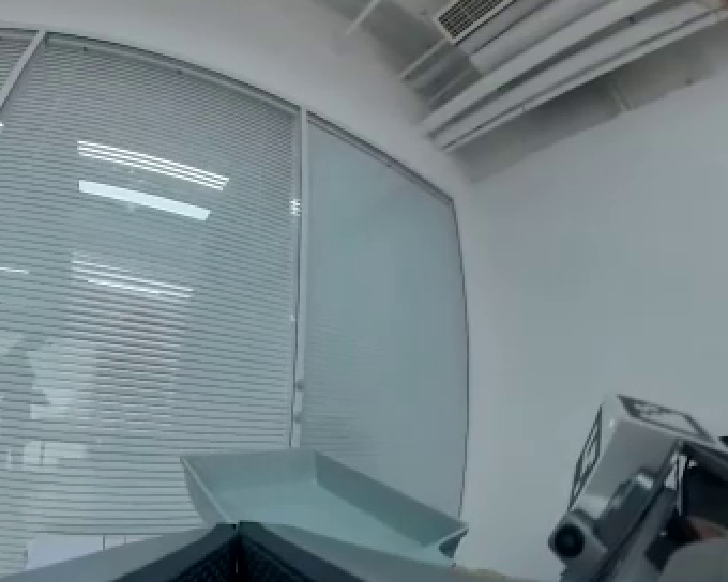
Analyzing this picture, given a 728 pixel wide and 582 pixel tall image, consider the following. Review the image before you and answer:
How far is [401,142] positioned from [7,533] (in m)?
2.232

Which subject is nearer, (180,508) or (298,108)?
(180,508)

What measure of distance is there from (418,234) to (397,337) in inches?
21.70

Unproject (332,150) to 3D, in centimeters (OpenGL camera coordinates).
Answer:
(-10.7, 59.4, -138.4)

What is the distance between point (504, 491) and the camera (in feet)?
4.639

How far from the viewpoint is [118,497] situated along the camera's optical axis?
0.516m

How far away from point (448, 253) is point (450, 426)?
861 mm

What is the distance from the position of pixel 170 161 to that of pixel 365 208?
30.92 inches

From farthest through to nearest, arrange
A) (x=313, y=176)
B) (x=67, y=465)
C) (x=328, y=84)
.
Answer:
1. (x=328, y=84)
2. (x=313, y=176)
3. (x=67, y=465)

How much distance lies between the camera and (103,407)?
56.3 centimetres

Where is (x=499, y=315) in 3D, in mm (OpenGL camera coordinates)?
(720, -111, -1777)

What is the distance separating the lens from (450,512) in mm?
1372

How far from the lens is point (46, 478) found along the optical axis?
1.347 ft

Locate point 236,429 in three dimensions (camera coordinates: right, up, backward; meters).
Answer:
(-0.338, -0.381, -0.787)

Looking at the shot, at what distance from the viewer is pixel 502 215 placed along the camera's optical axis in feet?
6.403

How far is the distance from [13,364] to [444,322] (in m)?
1.641

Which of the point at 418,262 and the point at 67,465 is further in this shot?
the point at 418,262

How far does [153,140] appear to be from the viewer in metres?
0.855

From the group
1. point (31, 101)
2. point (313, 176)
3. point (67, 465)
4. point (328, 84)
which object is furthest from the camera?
point (328, 84)

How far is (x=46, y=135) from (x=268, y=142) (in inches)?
29.64

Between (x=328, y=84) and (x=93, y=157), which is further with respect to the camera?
(x=328, y=84)

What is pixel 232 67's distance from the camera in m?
1.167

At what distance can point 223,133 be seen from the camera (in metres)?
1.042
